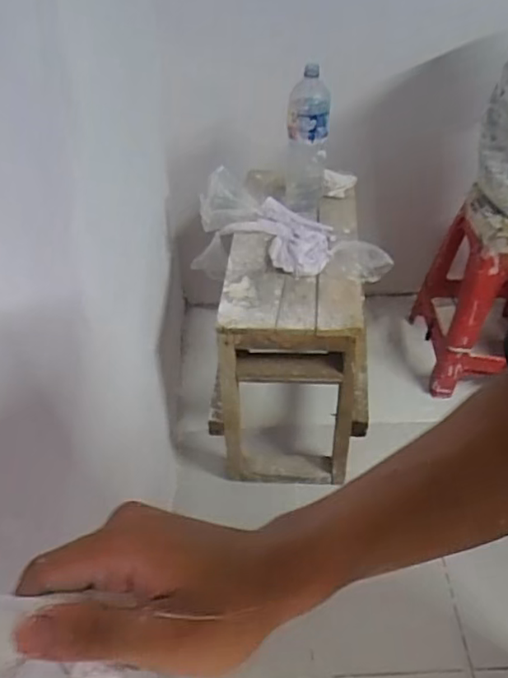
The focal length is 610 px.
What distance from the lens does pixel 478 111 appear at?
4.886 ft

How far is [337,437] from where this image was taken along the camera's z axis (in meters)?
1.315

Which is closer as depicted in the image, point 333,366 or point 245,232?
point 333,366

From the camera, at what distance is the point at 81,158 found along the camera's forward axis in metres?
1.238

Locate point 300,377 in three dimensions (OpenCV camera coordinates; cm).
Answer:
(9.1, 7.4, 119.2)

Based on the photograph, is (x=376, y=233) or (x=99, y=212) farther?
(x=376, y=233)

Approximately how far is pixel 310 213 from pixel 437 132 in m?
0.381

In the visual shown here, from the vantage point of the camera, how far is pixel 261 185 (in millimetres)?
1410

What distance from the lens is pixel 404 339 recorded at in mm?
1738

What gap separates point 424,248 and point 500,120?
1.698 feet

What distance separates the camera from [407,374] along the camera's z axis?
167.1 cm

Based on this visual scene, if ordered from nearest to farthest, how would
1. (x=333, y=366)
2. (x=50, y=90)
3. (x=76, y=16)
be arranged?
(x=76, y=16) → (x=50, y=90) → (x=333, y=366)

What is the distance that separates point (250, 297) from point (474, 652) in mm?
780

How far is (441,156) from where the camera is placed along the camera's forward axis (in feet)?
4.931

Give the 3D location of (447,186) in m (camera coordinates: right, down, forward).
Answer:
(0.500, -0.395, 1.570)

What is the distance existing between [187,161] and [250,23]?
470 millimetres

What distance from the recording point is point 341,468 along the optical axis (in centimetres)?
137.8

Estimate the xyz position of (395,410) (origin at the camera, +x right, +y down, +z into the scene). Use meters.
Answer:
(0.370, 0.186, 1.600)

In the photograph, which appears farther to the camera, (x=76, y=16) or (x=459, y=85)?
(x=459, y=85)

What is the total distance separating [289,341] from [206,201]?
415 mm

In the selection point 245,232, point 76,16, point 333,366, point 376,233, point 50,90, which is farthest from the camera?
point 376,233

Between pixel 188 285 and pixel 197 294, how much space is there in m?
0.079

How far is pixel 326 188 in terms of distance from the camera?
1.417 metres
